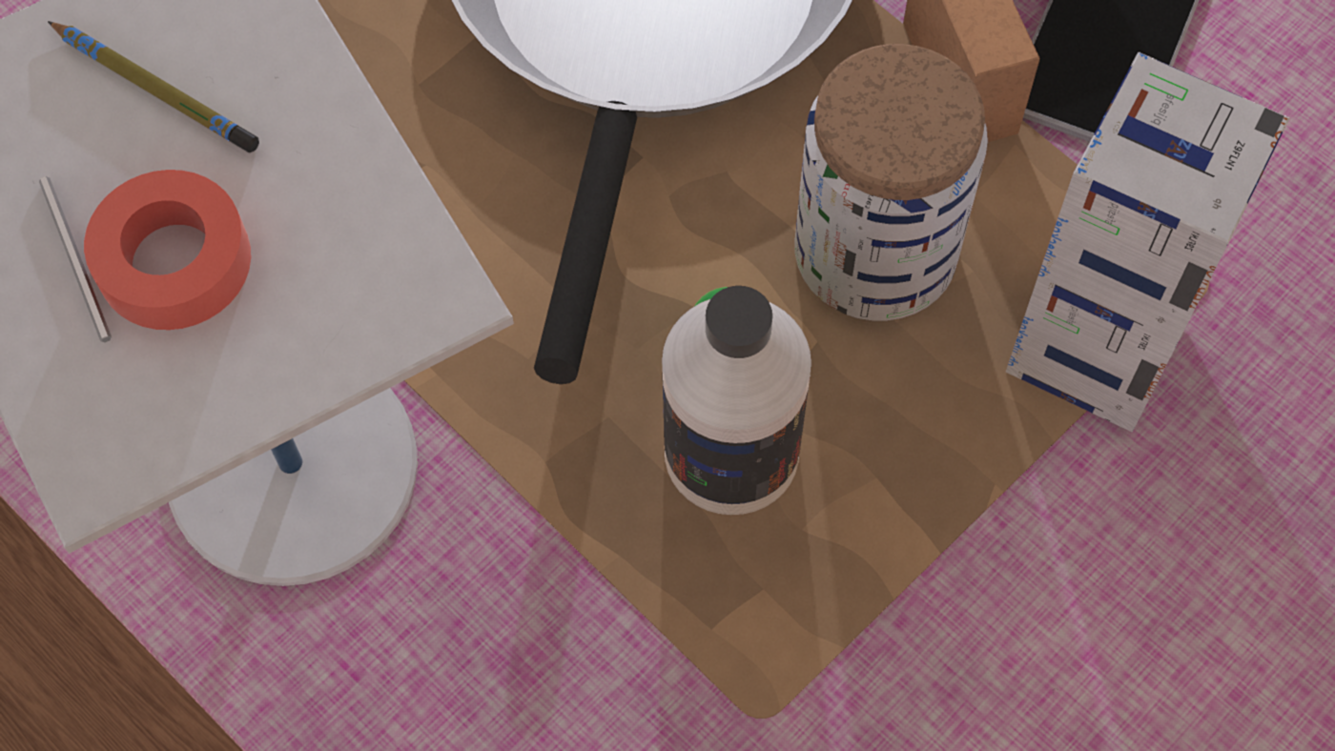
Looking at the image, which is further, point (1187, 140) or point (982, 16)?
point (982, 16)

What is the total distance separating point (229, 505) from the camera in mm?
1026

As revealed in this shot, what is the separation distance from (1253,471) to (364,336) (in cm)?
50.0

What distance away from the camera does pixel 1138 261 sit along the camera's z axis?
0.907 meters

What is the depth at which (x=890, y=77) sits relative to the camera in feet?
3.186

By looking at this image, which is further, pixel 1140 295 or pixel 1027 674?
pixel 1027 674

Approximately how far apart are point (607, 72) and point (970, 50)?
20.7 cm

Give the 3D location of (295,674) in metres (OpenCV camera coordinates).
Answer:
(-0.183, 0.147, 0.997)

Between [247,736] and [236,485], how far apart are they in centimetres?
12.9

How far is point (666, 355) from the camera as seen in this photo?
3.091 feet

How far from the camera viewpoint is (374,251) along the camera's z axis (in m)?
0.780

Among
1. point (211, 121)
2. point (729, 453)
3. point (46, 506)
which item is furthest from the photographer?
point (729, 453)

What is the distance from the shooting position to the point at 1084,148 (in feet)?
3.672

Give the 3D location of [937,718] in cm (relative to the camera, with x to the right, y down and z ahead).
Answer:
(13.1, 16.7, 98.6)

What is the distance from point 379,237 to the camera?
782 mm

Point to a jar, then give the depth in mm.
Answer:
(889, 180), 947 mm

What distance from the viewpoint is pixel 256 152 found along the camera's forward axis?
79.9cm

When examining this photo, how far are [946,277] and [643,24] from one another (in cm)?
23.6
